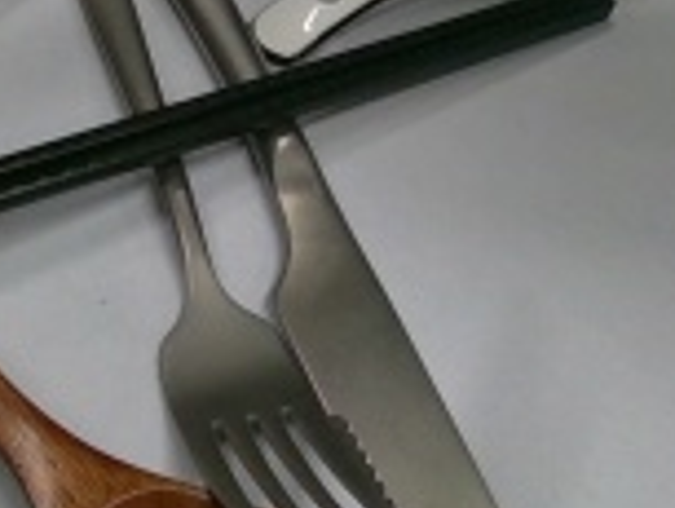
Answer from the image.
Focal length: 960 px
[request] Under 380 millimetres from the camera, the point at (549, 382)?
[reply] Yes.
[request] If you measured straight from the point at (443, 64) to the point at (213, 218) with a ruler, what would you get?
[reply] Straight-line distance, the point at (443, 64) to the point at (213, 218): 70 millimetres.
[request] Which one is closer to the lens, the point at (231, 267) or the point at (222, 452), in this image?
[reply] Between the point at (231, 267) and the point at (222, 452), the one more in the foreground is the point at (222, 452).
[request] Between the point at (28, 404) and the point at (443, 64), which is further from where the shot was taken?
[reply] Comparing the point at (28, 404) and the point at (443, 64), the more distant object is the point at (443, 64).
